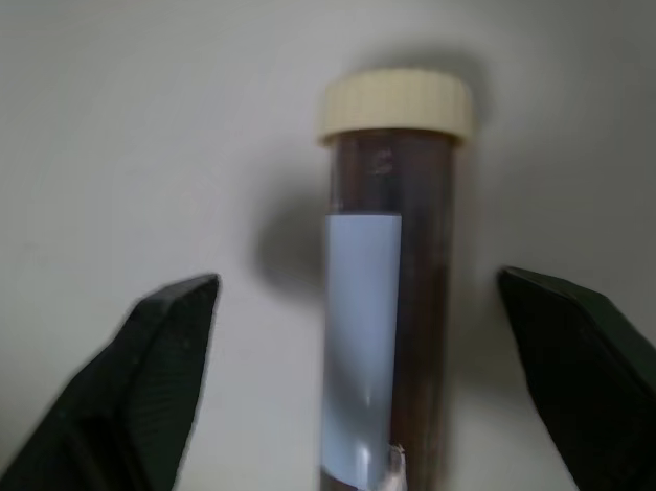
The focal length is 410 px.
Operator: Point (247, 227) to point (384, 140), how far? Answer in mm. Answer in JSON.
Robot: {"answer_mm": 56}
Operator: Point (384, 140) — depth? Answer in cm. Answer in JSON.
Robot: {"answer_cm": 8.8}
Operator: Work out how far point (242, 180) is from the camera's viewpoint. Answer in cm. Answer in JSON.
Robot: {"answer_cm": 12.8}
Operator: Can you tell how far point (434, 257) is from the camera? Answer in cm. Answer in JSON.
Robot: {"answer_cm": 9.3}
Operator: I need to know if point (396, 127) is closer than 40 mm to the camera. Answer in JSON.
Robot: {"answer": false}
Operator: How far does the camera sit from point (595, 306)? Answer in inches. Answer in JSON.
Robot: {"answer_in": 2.8}
